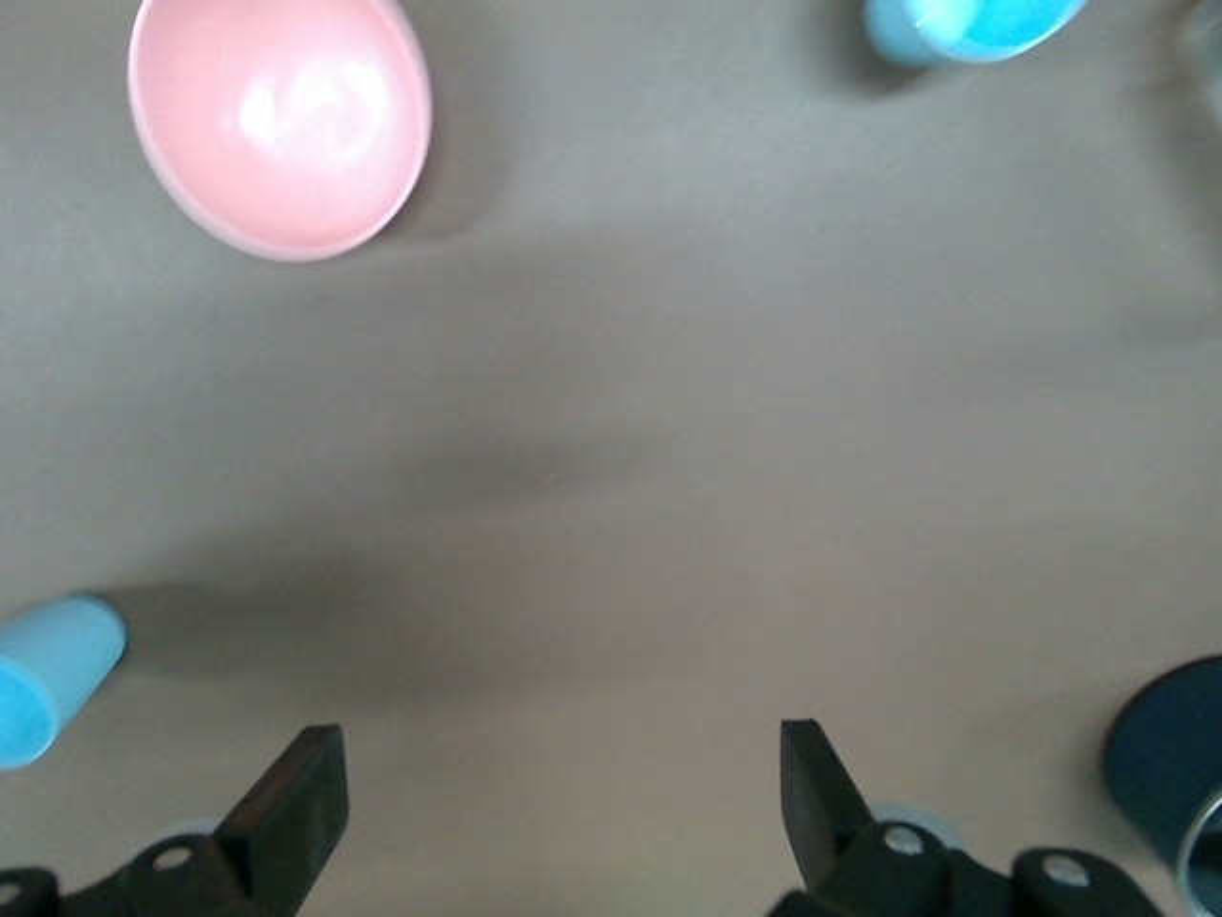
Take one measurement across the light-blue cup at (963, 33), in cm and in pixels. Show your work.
Actual size ~ 8.6 cm
Opposite edges: (867, 33), (1053, 33)
Size in pixels = 1053 - 867 = 186 px
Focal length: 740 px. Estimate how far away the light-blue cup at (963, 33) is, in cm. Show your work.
Distance = focal length * actual size / size in pixels = 740 * 8.6 / 186 = 34.2 cm
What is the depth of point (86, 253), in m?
0.410
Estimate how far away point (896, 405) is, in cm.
43.4
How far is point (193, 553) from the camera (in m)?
0.476
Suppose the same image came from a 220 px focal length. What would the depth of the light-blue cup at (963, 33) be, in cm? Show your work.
Distance = focal length * actual size / size in pixels = 220 * 8.6 / 186 = 10.2 cm
